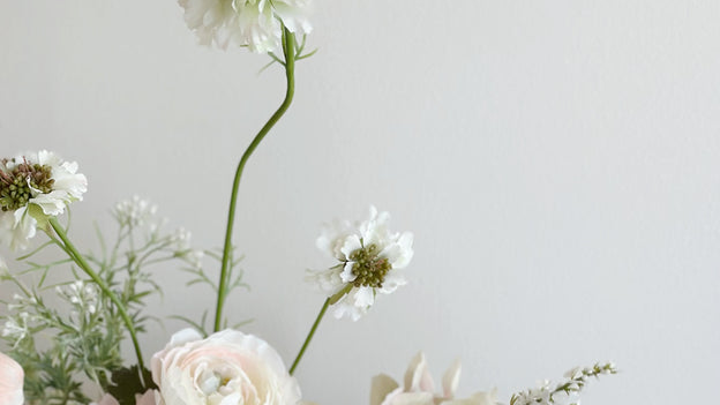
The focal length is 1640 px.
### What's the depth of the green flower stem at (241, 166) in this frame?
81.7cm

